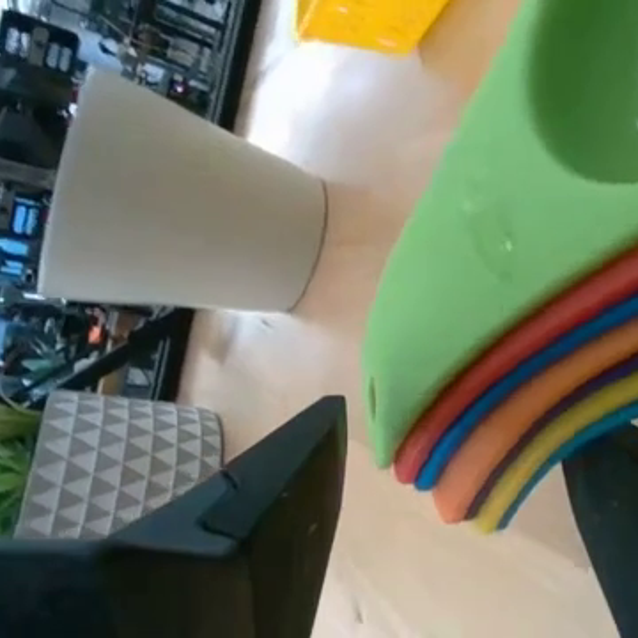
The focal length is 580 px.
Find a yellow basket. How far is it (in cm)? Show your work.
Location: (381, 25)
Edges: (296, 26), (429, 26)
Span in the image = 429 - 296 = 133 px
True span: about 6.2 cm
Distance = focal length * true span / span in the image = 580 * 6.2 / 133 = 27.0 cm
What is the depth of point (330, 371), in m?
0.301
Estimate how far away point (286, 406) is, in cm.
34.8
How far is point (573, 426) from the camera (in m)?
0.079
